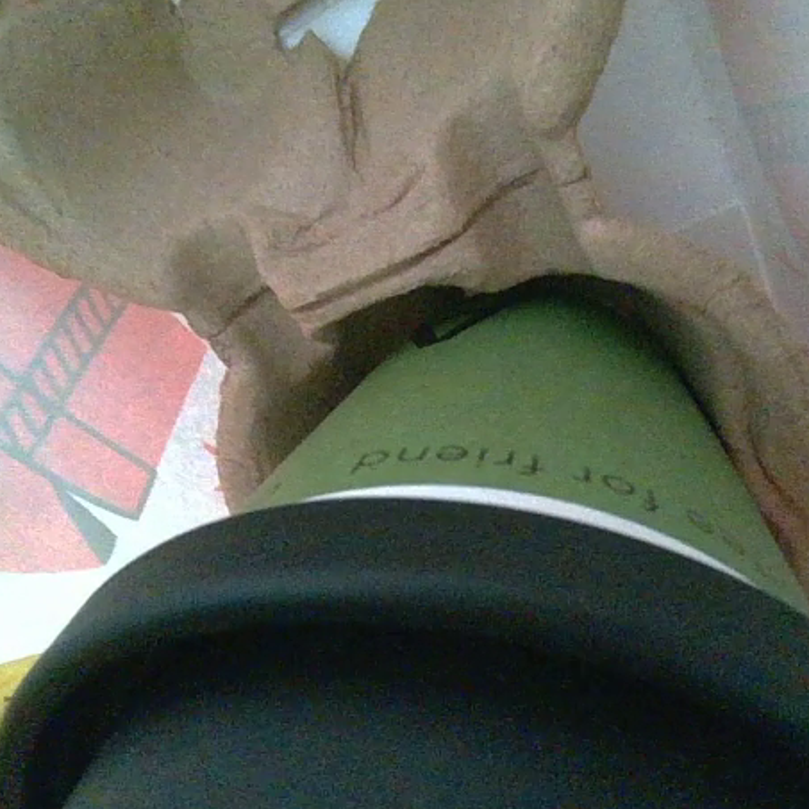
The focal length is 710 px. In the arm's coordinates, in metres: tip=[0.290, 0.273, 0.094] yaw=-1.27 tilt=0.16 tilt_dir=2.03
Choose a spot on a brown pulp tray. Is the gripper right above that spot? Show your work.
Brown pulp tray: pixel (447, 143)
Going straight down, the gripper lands at: (503, 405)
Gap right in the image ~ -0.008 m
Gap up in the image ~ 0.062 m
Image right, in the arm's axes = (cos(yaw), sin(yaw)) = (cos(-1.27), sin(-1.27)) = (0.296, -0.955)
Image up, in the arm's axes = (-sin(yaw), cos(yaw)) = (0.955, 0.296)
Move = gap right * image right + gap up * image up = -0.008 * (0.296, -0.955) + 0.062 * (0.955, 0.296) = (0.057, 0.026) m
New position = tip + move = (0.290, 0.273) + (0.057, 0.026) = (0.347, 0.299) m
Distance to move = sqrt(0.057**2 + 0.026**2) = 0.063 m
Lined up (within 0.02 m)? 0.063 >= 0.02, so no
